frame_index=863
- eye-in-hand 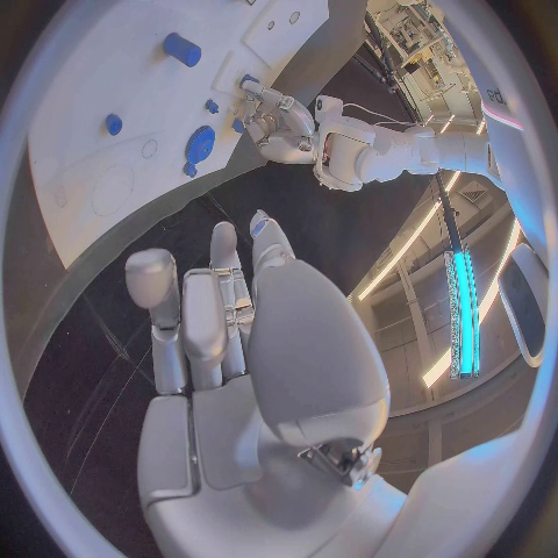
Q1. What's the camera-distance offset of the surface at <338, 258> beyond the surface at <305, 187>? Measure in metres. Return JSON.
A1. {"value_m": 0.167}

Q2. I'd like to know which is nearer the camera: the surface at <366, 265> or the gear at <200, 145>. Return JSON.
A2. {"value": "gear at <200, 145>"}

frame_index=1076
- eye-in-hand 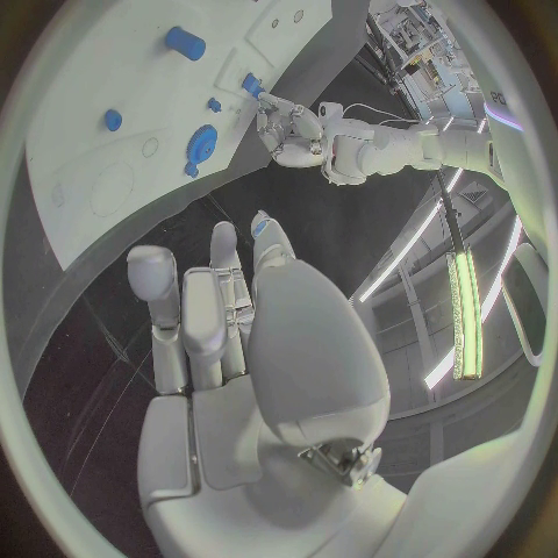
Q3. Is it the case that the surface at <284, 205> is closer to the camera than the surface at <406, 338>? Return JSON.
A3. {"value": true}

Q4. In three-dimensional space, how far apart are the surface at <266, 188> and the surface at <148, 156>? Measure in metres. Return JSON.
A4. {"value_m": 0.942}

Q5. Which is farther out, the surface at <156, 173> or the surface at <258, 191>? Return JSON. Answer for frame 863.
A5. {"value": "surface at <258, 191>"}

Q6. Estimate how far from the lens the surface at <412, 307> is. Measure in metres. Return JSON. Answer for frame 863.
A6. {"value_m": 1.851}

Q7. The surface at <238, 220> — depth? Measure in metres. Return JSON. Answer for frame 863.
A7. {"value_m": 1.075}

